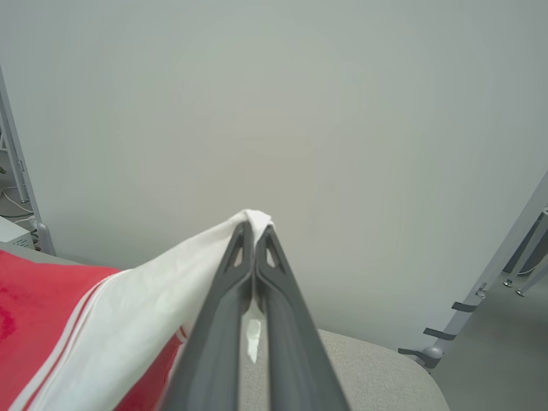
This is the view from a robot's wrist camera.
The distance between the lens and the point at <398, 229> is 56.8 cm.
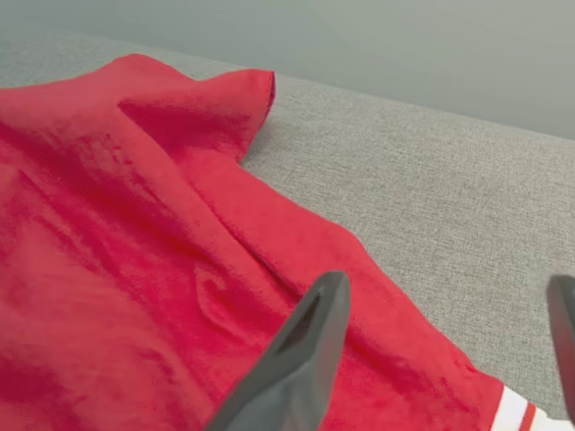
The distance between the lens and the point at <245, 403> is 7.3 cm.
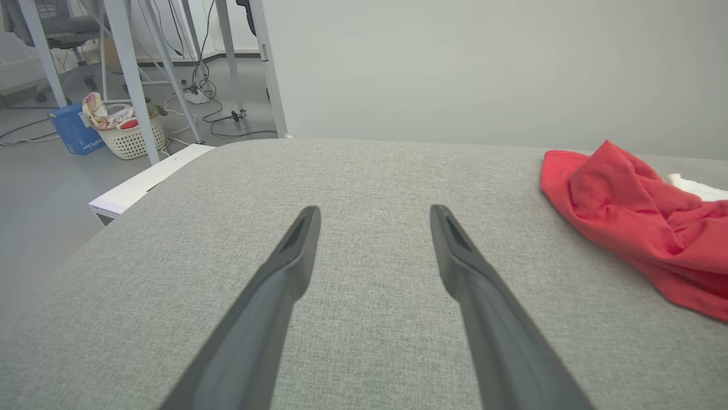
The distance between the lens and the point at <128, 126> is 112.0 cm.
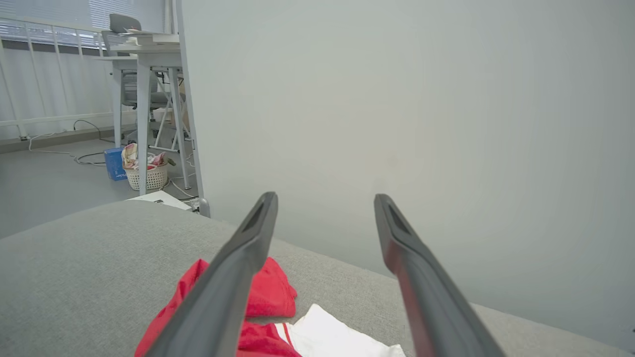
The distance between the lens and the point at <474, 90> is 41.0 cm.
